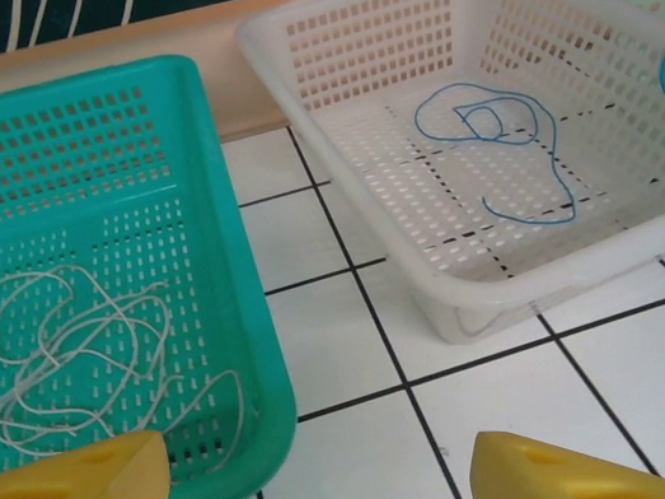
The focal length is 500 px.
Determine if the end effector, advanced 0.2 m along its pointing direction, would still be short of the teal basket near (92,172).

yes

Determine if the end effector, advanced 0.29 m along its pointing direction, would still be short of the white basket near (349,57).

yes

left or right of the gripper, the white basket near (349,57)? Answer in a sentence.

I'd say right.

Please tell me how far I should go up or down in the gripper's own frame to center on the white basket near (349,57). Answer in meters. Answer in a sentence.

Shift 0.043 m up.

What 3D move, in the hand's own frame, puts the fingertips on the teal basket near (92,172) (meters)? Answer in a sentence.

Go 0.189 m left, 0.041 m down and 0.347 m forward.

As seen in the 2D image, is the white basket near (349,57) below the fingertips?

No.

